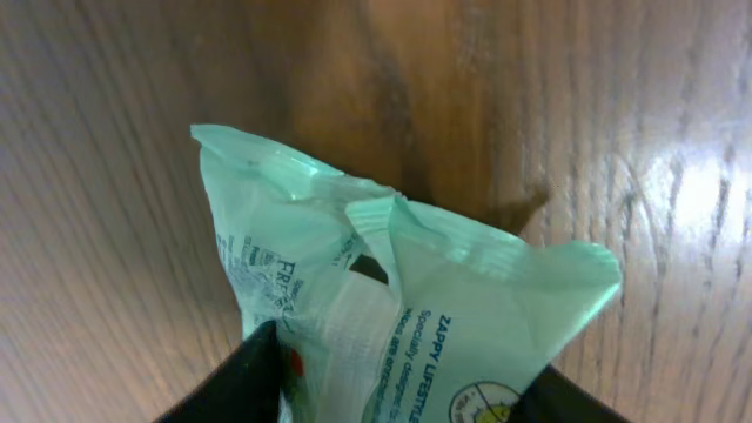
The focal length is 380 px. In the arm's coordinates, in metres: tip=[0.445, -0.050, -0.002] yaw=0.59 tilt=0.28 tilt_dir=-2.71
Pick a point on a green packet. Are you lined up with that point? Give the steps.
Green packet: pixel (424, 348)
Spot straight below the gripper: (371, 349)
Error right in the picture ≈ 0.015 m
Error up in the picture ≈ 0.020 m
Picture right, in the arm's axes = (cos(yaw), sin(yaw)) = (cos(0.59), sin(0.59)) = (0.831, 0.556)
Picture up, in the arm's axes = (-sin(yaw), cos(yaw)) = (-0.556, 0.831)
Move = error right × picture right + error up × picture up = 0.015 × (0.831, 0.556) + 0.020 × (-0.556, 0.831) = (0.001, 0.025) m
New position = tip + move = (0.445, -0.050) + (0.001, 0.025) = (0.446, -0.025) m
Length of the move = √(0.001² + 0.025²) = 0.025 m
Lined up (within 0.02 m)? 0.025 ≥ 0.02, so no
